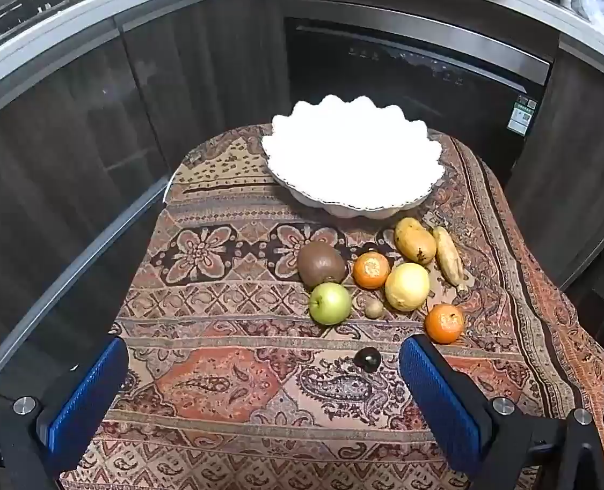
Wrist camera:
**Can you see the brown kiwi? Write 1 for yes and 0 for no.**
1

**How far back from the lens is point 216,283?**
around 41.1cm

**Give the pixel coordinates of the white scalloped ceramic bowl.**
354,160

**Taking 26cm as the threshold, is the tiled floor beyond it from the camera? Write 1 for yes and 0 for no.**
not in frame

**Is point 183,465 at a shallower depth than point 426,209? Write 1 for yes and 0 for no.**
1

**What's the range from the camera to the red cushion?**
not in frame

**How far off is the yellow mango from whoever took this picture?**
around 41.3cm

